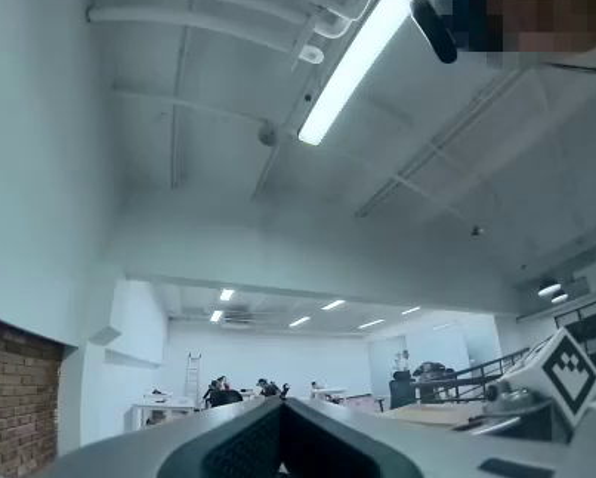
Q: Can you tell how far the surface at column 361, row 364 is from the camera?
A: 5.80 metres.
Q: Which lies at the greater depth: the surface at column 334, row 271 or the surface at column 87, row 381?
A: The surface at column 334, row 271.
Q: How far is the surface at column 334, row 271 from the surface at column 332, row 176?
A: 1.15 metres.
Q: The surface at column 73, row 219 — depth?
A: 1.08 metres.
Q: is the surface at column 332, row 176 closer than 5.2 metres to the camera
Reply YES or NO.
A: YES.
